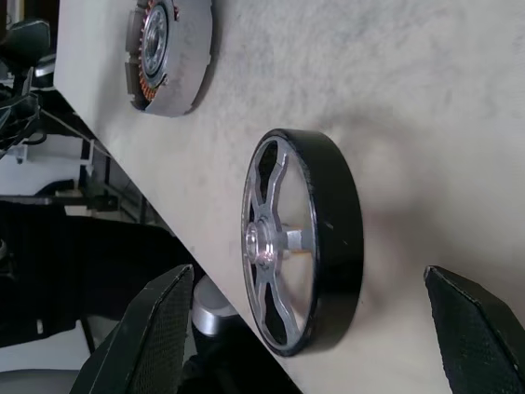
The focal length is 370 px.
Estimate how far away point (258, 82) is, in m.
0.181
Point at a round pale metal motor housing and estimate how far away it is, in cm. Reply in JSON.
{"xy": [293, 326], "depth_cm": 10.7}
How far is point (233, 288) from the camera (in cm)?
19.8
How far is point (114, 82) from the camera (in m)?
0.358
